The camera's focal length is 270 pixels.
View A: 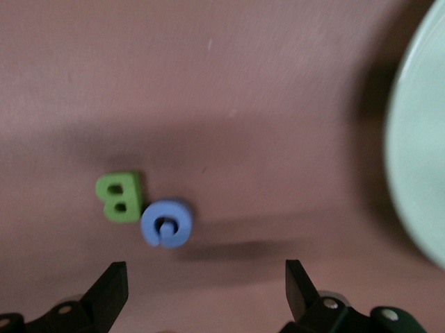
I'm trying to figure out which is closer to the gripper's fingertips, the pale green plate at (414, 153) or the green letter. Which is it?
The green letter.

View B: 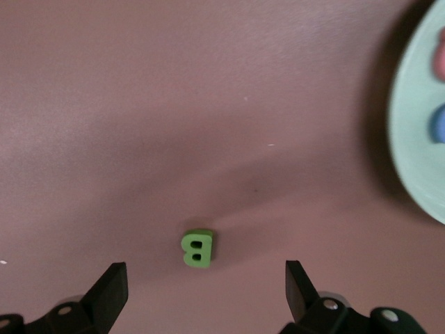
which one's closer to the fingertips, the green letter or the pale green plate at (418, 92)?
The green letter.

